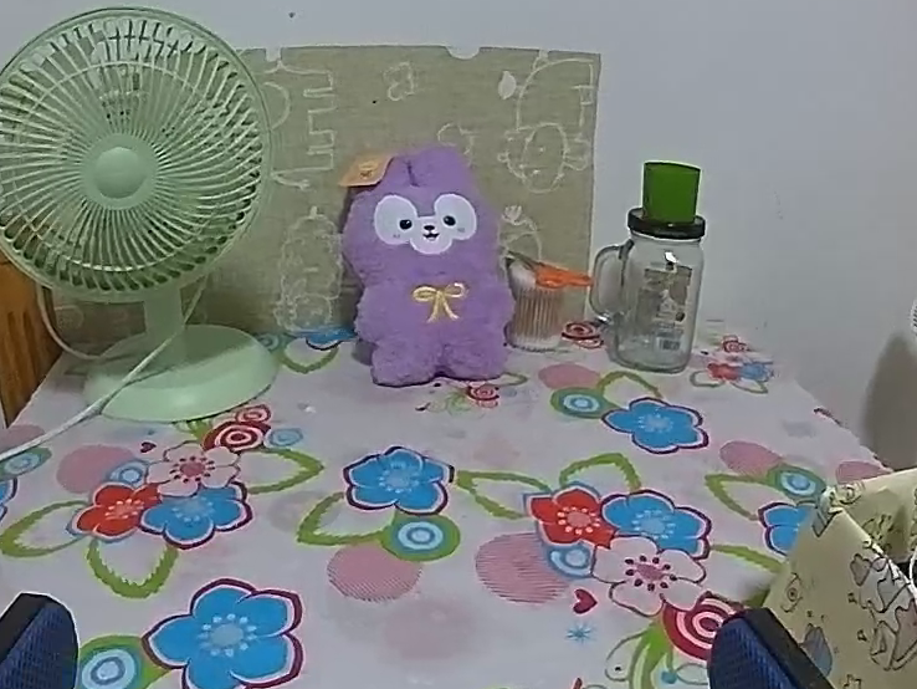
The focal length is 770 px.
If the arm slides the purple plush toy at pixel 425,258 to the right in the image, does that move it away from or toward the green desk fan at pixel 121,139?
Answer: away from
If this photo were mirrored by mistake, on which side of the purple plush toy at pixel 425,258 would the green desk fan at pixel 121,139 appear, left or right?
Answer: right
